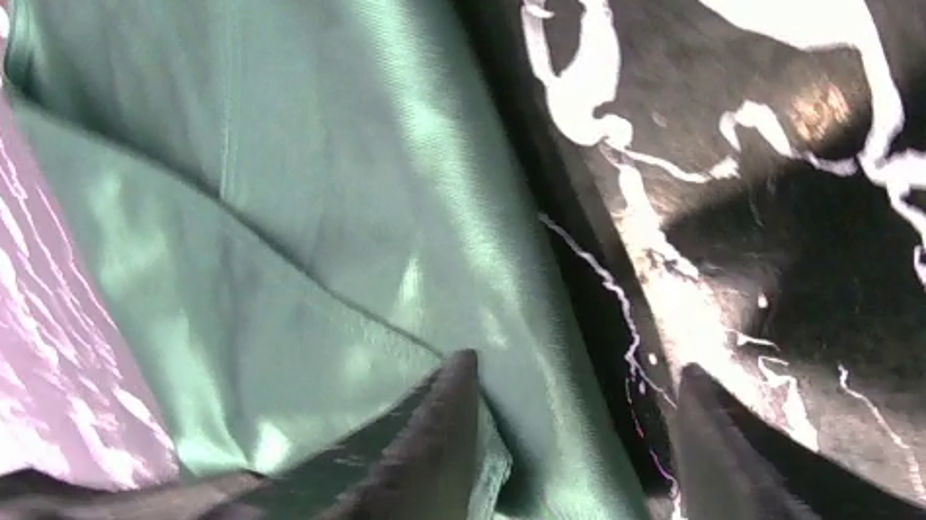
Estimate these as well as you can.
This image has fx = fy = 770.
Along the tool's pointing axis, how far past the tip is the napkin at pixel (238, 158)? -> It's 0.102m.
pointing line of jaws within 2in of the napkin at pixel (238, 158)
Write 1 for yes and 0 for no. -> 0
